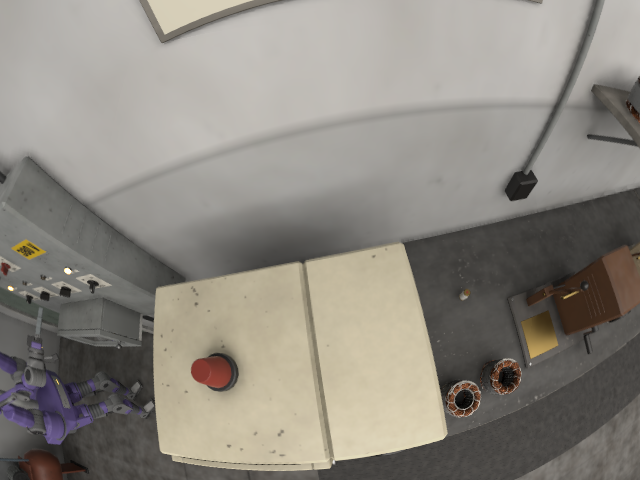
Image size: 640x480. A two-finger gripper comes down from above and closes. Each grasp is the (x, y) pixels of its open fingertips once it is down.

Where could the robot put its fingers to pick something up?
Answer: [[212, 398], [214, 346]]

